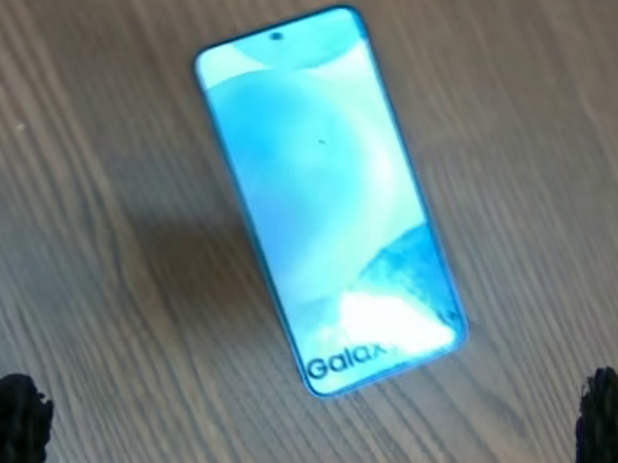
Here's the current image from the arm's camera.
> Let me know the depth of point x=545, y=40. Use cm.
26.7 cm
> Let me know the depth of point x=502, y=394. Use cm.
26.9 cm
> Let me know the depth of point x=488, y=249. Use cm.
26.6 cm
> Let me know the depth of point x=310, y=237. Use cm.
24.8 cm
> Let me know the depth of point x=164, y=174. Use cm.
24.7 cm
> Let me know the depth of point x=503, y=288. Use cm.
26.7 cm
